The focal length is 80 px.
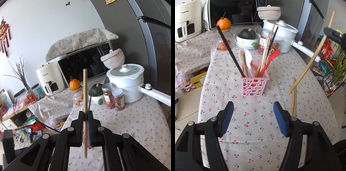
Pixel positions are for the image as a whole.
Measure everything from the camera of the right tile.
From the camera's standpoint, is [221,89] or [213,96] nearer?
[213,96]

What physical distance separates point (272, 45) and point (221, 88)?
0.329 meters

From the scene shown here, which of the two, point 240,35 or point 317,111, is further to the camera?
point 240,35

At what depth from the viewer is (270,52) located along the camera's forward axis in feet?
1.419

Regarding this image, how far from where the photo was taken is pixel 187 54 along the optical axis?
1.192ft

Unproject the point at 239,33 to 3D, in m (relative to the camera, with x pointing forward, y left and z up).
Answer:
(0.419, 0.123, 0.317)

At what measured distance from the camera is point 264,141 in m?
0.200

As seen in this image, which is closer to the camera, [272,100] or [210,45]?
[272,100]

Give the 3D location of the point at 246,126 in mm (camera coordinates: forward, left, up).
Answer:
(220, 39, -124)

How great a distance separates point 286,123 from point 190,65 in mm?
657

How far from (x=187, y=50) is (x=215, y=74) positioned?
0.361m

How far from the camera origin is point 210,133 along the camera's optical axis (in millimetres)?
51

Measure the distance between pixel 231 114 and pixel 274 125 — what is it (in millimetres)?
183

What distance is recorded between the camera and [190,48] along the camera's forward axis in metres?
0.359

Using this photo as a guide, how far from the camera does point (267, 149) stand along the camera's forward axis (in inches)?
7.30

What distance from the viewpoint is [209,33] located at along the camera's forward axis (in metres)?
0.400

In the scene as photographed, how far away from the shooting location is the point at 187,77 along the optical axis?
40.3 cm
